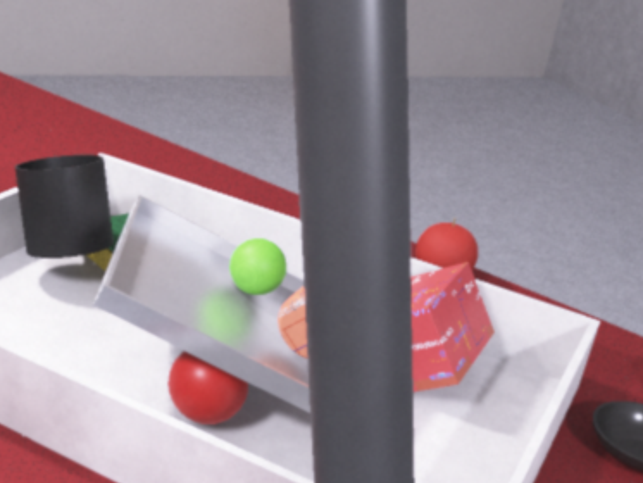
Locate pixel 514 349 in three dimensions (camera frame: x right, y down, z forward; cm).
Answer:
(19.5, 11.0, 98.7)

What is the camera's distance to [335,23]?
0.352 metres

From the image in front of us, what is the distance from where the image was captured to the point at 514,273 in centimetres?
272.0

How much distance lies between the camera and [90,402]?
0.713 metres

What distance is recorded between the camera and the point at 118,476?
2.384 feet

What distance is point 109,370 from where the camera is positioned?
859mm

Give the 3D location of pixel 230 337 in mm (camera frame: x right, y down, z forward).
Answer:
(-79, 83, 818)

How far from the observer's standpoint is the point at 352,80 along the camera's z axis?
357 millimetres

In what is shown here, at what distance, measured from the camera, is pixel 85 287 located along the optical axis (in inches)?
38.94

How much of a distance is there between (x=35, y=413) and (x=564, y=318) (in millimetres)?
513

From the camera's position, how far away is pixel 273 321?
0.910 metres

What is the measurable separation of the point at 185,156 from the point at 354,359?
1.040 meters
